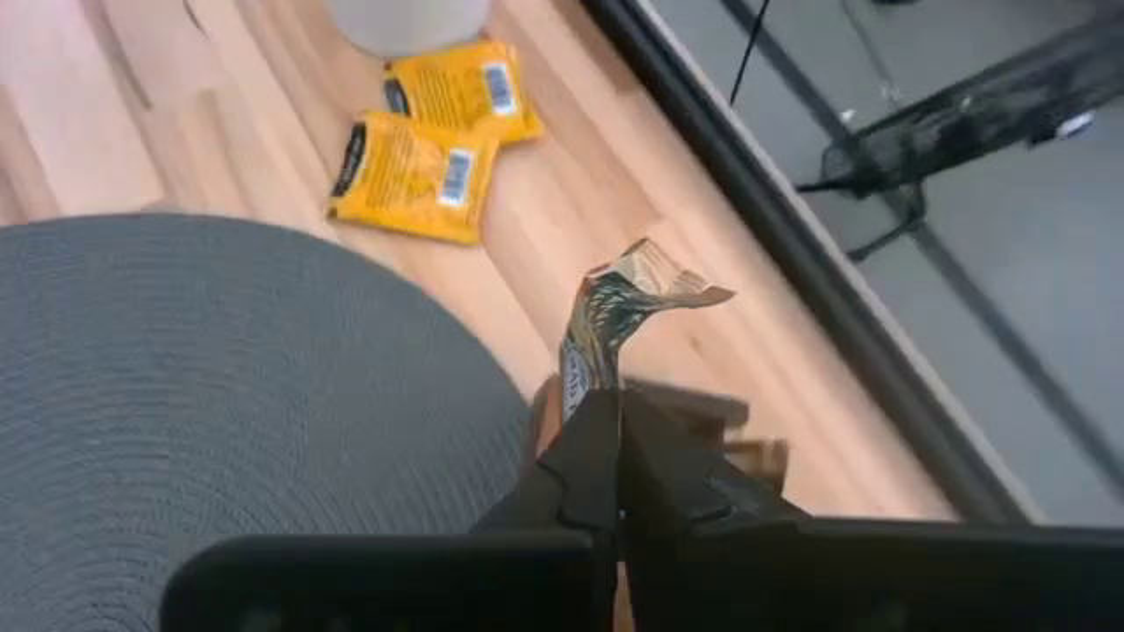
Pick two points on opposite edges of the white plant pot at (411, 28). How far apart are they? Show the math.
Actual size ~ 7.5 cm
Edge pixels: (341, 28), (480, 28)
Size in pixels = 480 - 341 = 139 px
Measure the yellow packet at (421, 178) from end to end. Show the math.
Actual size ~ 7.1 cm
Edge pixels: (344, 162), (485, 191)
Size in pixels = sqrt((485 - 344)**2 + (191 - 162)**2) = 144 px
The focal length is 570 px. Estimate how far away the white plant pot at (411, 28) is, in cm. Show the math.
Depth = focal length * actual size / size in pixels = 570 * 7.5 / 139 = 30.8 cm
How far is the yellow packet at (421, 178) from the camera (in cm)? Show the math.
Depth = focal length * actual size / size in pixels = 570 * 7.1 / 144 = 28.1 cm
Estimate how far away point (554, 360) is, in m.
0.271
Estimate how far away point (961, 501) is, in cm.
27.2
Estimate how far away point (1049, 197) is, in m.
1.495
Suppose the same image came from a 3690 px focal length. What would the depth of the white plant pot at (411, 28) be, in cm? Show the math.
Depth = focal length * actual size / size in pixels = 3690 * 7.5 / 139 = 199.1 cm
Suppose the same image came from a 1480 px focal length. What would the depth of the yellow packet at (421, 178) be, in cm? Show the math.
Depth = focal length * actual size / size in pixels = 1480 * 7.1 / 144 = 73.0 cm
